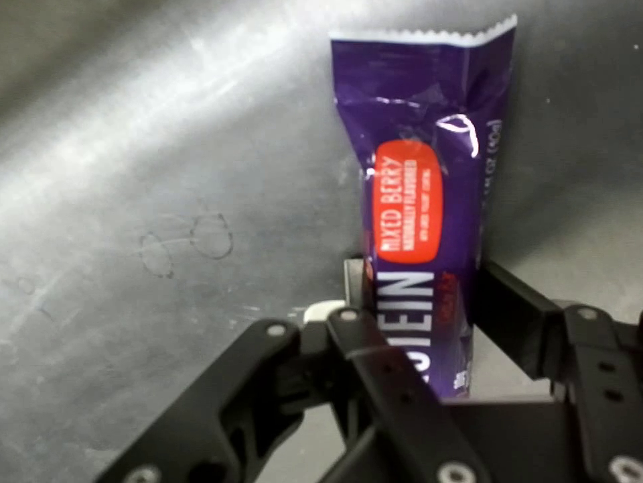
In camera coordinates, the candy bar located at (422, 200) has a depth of 13.7 cm.
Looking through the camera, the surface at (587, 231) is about 15.1 cm away.
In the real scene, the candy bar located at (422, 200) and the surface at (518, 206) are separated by 3.5 cm, point to point.
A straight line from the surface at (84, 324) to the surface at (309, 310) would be 8.5 cm long.
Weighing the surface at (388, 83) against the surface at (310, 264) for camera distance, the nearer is the surface at (388, 83).
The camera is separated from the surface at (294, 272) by 16.7 cm.
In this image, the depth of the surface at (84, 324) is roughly 18.4 cm.
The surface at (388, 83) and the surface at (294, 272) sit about 7.1 cm from each other.
